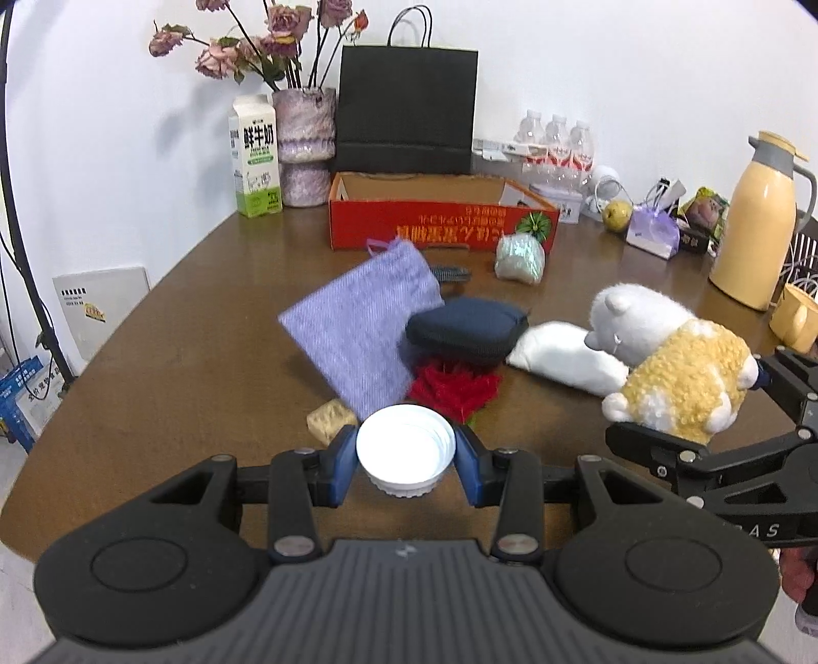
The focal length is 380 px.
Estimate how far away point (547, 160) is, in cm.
71.8
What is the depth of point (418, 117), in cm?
61.4
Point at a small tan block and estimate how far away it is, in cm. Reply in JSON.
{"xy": [330, 418], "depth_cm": 23.7}
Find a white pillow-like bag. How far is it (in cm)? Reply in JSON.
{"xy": [562, 357], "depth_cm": 27.8}
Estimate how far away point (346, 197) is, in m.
0.647
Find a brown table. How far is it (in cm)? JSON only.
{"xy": [178, 367], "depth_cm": 28.6}
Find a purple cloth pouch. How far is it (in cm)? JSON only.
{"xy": [363, 328], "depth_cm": 26.4}
